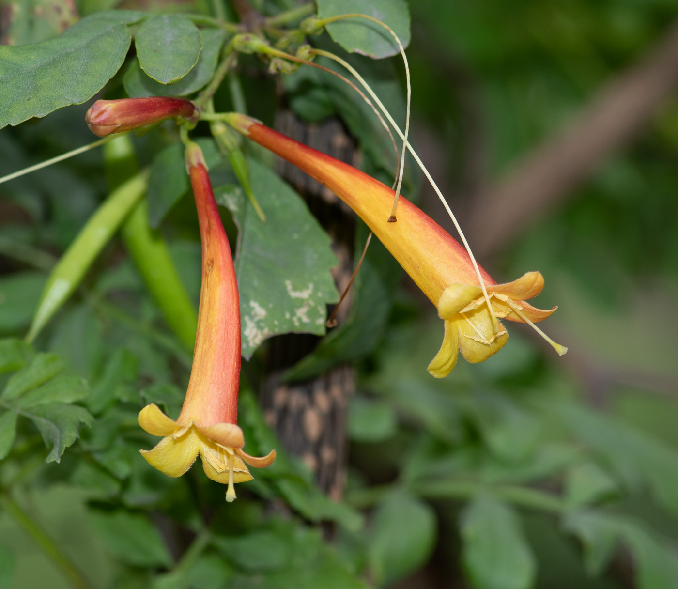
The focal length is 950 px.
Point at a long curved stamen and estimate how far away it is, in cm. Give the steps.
Pixel: (425, 173)
Edges: (317, 49), (498, 331)
Size in pixels = sqrt((498 - 317)^2 + (331 - 49)^2) = 335 px
True size ≈ 5.4 cm
Distance = focal length * true size / size in pixels = 950 * 5.4 / 335 = 15.3 cm
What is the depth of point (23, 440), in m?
0.184
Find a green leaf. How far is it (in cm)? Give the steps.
Pixel: (279, 261)
Edges: (265, 166), (289, 331)
Size in pixels = sqrt((289 - 265)^2 + (331 - 166)^2) = 167 px
True size ≈ 2.9 cm
Distance = focal length * true size / size in pixels = 950 * 2.9 / 167 = 16.5 cm
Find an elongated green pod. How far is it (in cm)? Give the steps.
Pixel: (150, 247)
Edges: (110, 144), (189, 349)
Size in pixels = sqrt((189 - 110)^2 + (349 - 144)^2) = 220 px
True size ≈ 4.4 cm
Distance = focal length * true size / size in pixels = 950 * 4.4 / 220 = 19.0 cm
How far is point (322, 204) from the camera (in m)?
0.193
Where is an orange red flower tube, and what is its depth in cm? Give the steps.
Pixel: (208, 363)
Edges: (201, 151), (228, 498)
Size in pixels = sqrt((228 - 201)^2 + (498 - 151)^2) = 348 px
True size ≈ 5.3 cm
Distance = focal length * true size / size in pixels = 950 * 5.3 / 348 = 14.5 cm
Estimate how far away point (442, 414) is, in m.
0.263
